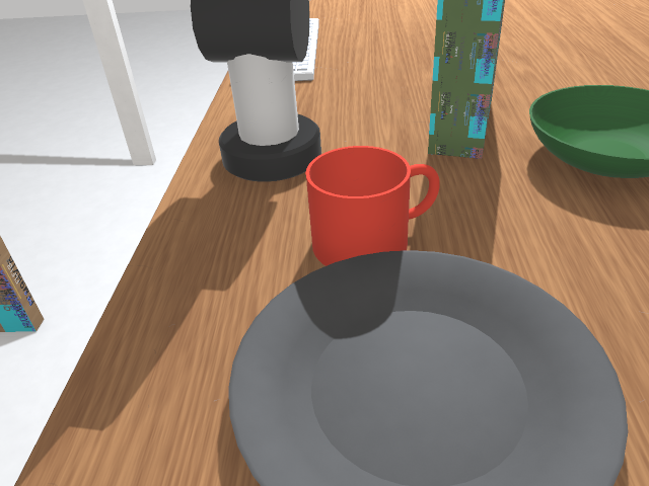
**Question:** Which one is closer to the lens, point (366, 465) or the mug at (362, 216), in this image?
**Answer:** point (366, 465)

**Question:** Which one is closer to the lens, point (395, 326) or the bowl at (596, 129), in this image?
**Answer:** point (395, 326)

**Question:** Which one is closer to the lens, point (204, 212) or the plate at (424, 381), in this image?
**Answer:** the plate at (424, 381)

